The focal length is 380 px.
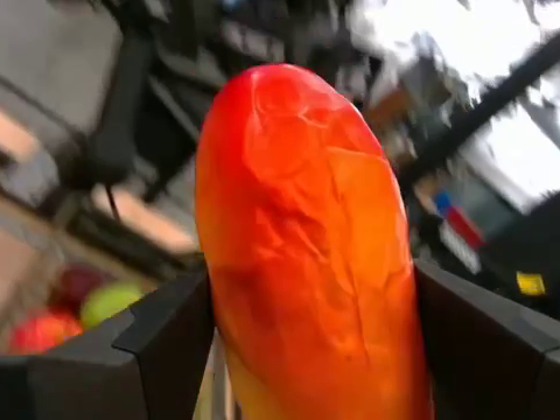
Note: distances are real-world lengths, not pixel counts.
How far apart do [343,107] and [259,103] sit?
21 mm

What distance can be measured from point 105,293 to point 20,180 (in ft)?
0.80

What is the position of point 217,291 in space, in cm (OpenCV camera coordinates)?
(-1.5, 2.0, 9.1)

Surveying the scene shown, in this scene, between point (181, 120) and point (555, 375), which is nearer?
point (555, 375)

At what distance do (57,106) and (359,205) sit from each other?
262.9cm

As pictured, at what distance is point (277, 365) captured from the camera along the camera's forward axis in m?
0.08

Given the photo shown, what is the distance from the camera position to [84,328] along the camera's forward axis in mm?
402

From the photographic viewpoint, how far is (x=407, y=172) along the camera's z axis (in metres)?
0.58

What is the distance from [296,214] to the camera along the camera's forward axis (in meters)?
0.08

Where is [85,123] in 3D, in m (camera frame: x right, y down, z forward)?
(-1.221, -0.546, 2.343)

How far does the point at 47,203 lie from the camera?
1.775 ft

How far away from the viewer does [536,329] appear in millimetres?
65

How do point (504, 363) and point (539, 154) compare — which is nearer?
point (504, 363)

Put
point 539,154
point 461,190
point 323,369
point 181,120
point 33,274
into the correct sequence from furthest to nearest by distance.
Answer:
point 461,190 → point 539,154 → point 181,120 → point 33,274 → point 323,369

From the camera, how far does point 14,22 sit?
2.49 metres

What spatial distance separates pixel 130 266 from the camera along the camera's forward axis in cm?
59.9

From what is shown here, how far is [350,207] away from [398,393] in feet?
0.14

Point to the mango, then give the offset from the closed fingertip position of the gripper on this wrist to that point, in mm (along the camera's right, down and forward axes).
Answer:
(303, 244), offset (-3, -13, -26)
